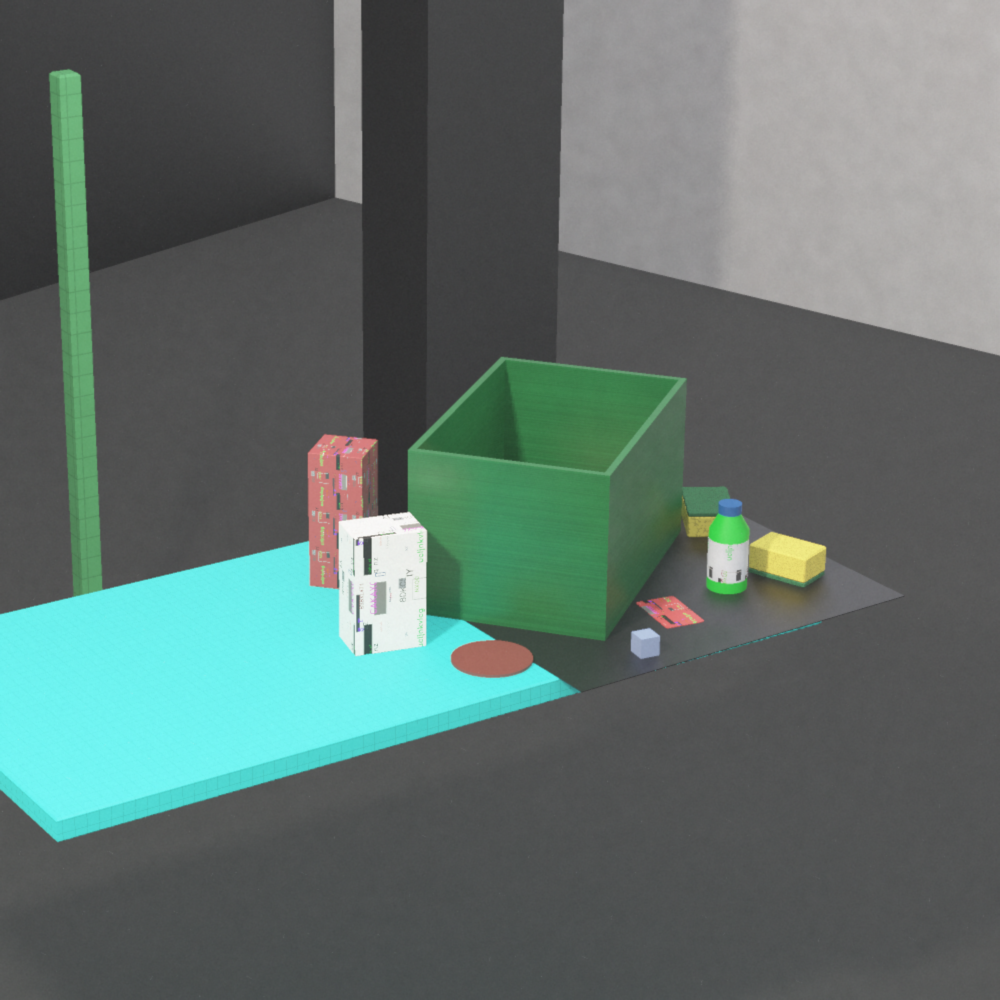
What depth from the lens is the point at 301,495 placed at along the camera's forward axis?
236.49 inches

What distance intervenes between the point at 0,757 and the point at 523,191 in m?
2.46

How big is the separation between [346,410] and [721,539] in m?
2.96

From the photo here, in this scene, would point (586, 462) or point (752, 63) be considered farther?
point (752, 63)

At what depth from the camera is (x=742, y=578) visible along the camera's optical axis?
364.7 centimetres

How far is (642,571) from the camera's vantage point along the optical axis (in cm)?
365.5

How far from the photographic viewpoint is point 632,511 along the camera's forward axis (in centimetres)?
356.1

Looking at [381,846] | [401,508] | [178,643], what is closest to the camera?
[178,643]

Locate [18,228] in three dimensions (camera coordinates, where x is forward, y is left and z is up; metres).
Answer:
(7.221, 1.232, 0.695)

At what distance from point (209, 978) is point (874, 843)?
1133 mm

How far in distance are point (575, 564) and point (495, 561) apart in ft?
0.34

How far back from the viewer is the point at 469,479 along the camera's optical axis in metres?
3.49

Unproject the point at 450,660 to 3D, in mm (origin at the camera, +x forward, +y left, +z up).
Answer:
(3445, 60, -196)

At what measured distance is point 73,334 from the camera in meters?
4.52

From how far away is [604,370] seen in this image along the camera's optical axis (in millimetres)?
3789

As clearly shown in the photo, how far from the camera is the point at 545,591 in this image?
3509mm

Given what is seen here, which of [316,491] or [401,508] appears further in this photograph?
[401,508]

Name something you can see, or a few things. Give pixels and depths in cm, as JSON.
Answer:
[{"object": "cube", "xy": [645, 643], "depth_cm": 345.5}, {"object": "coaster", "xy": [491, 659], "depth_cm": 344.3}]
